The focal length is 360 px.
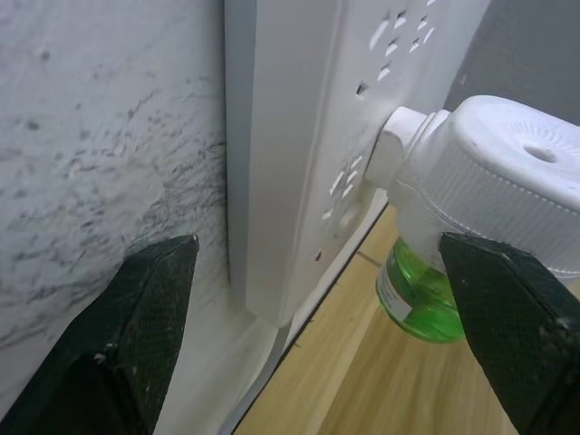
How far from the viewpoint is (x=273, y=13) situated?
0.230ft

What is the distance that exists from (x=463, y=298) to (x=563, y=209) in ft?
0.109

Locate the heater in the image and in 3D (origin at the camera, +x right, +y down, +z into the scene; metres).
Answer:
(508,177), at (0.056, -0.010, 0.091)

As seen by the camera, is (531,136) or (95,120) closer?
(95,120)

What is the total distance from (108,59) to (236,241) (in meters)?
0.074

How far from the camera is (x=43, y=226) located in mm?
66

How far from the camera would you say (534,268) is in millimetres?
72

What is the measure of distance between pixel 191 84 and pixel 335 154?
0.132 feet

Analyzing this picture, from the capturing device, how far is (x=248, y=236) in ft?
0.392

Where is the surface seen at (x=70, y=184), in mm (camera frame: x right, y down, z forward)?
(-41, -6, 67)

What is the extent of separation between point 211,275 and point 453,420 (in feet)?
0.961

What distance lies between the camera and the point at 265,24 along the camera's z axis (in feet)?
0.238

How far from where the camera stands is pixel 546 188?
88 mm

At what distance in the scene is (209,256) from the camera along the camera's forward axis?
122 mm

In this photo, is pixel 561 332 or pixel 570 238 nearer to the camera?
pixel 561 332

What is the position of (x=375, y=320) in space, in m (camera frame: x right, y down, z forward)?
(0.091, 0.110, 0.376)

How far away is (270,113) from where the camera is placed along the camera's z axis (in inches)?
3.37
